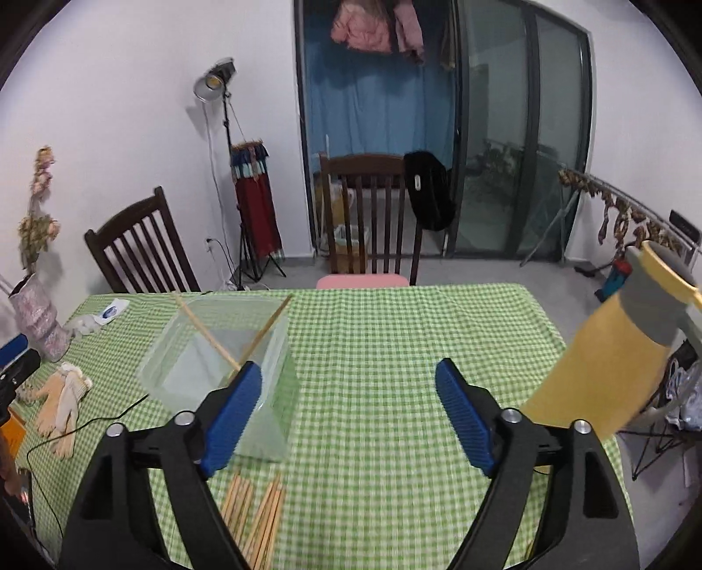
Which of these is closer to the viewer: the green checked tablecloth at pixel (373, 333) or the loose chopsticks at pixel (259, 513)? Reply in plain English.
Between the green checked tablecloth at pixel (373, 333) and the loose chopsticks at pixel (259, 513), the one closer to the camera is the loose chopsticks.

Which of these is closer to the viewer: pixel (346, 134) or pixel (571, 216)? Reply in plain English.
Between pixel (346, 134) and pixel (571, 216), the one closer to the camera is pixel (571, 216).

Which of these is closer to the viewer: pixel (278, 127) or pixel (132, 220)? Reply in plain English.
Between pixel (278, 127) and pixel (132, 220), the one closer to the camera is pixel (132, 220).

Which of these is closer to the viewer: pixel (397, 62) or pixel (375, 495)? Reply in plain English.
Between pixel (397, 62) and pixel (375, 495), the one closer to the camera is pixel (375, 495).

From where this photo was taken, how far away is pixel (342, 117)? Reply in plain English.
From the lens, pixel (342, 117) is about 2.49 m away.

